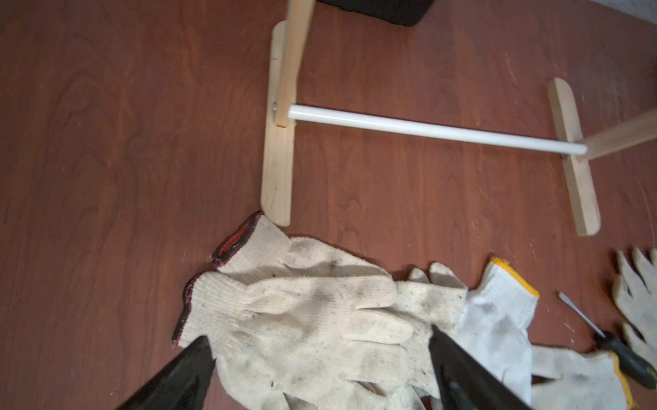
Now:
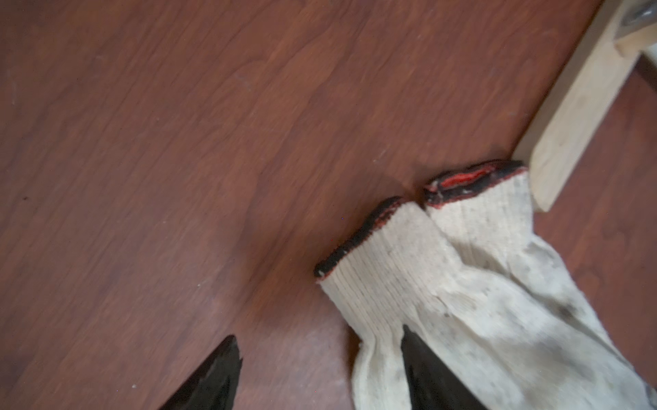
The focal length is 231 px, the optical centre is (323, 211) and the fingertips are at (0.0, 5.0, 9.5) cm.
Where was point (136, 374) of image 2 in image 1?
out of view
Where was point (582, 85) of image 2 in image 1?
[269, 155]
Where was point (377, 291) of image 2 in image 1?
[212, 328]
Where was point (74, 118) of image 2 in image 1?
out of view
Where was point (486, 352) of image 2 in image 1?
[277, 322]
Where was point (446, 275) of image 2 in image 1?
[240, 297]
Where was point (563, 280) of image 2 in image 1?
[324, 249]
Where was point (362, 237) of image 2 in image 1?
[186, 308]
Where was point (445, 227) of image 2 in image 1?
[237, 268]
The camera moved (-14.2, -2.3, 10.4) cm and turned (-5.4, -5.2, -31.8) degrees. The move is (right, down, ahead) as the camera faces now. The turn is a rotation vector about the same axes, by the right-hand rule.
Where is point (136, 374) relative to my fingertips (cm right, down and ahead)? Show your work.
Match in image 1: out of view, so can't triangulate
Estimated depth ≈ 11.5 cm
Right of the camera ≈ -9.4 cm
Down from the camera ≈ 7.6 cm
Offset = (right, down, depth) − fingertips = (-9.4, 7.6, 11.5) − (0.0, 5.0, 9.5) = (-9.4, 2.6, 2.0) cm
Between the fingers? no
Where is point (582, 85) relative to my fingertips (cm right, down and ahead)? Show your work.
Match in image 1: (269, 155)
Lens distortion: small
Without the rotation = (269, 155) rotated by (5.4, 5.2, 31.8) degrees = (332, 118)
Disparity in x = 332 − 582 = -250 px
Pixels from centre = 332 − 323 = 9 px
Depth = (focal length × move right − pixels from centre × move ahead) / disparity = (231 × (-14.2) − 9 × 10.4) / (-250) = (-3280.2 − 93.6) / (-250) = -3373.8 / (-250) = 13.5 cm
Right of the camera ≈ 15.1 cm
Down from the camera ≈ -7.0 cm
Offset = (right, down, depth) − fingertips = (15.1, -7.0, 13.5) − (0.0, 5.0, 9.5) = (15.1, -12.0, 4.0) cm
Between the fingers? no
